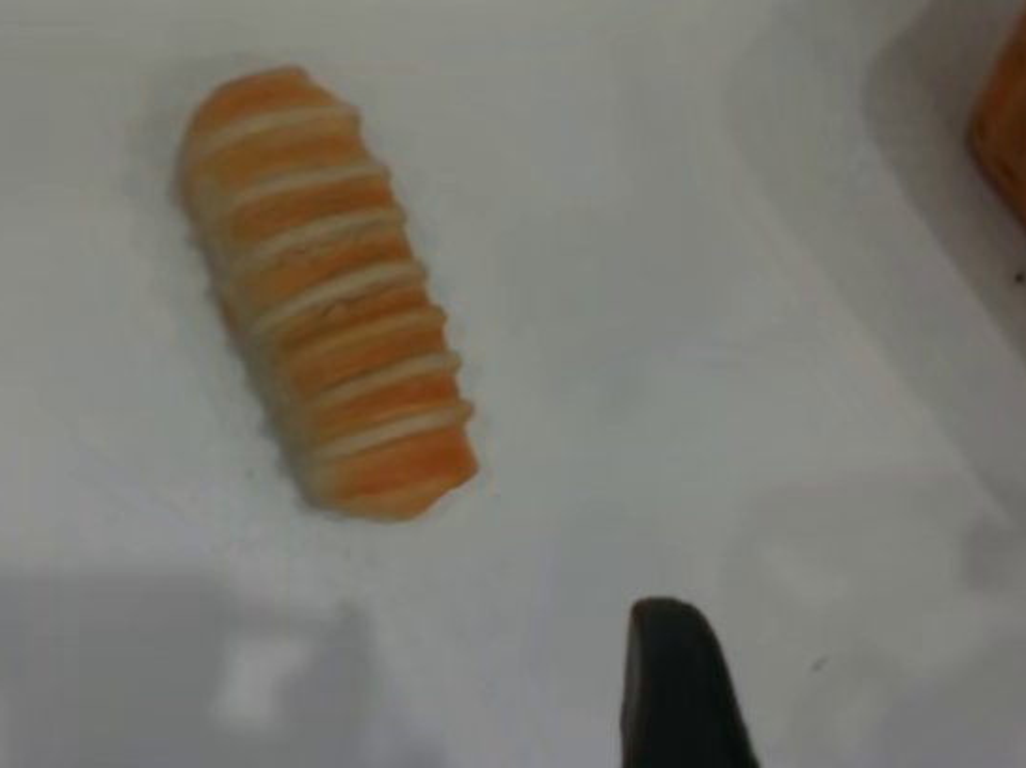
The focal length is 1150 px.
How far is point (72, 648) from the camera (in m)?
0.307
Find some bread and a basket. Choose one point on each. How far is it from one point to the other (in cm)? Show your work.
Bread: pixel (322, 287), depth: about 28.5 cm
Basket: pixel (1013, 125), depth: about 36.8 cm
Gap in the image plane: about 21.8 cm
Depth gap = 36.8 - 28.5 = 8.3 cm
Total distance = sqrt(gap in the image plane^2 + depth gap^2) = sqrt(21.8^2 + 8.3^2) = 23.3 cm
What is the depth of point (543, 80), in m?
0.374
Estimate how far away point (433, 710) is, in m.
0.326
